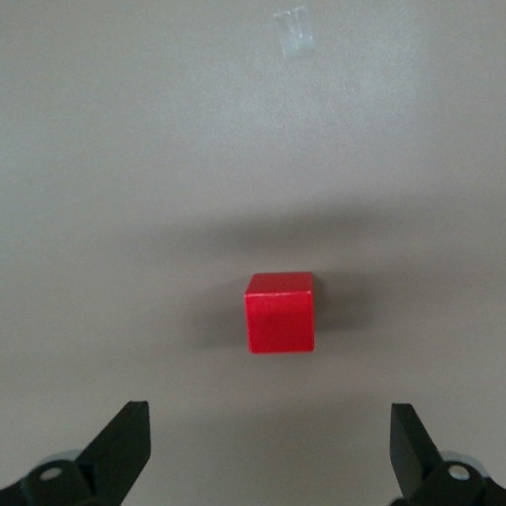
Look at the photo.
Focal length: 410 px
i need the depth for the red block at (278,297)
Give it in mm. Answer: Estimated at 292 mm.
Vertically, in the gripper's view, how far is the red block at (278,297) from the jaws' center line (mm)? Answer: Offset is 22 mm up.
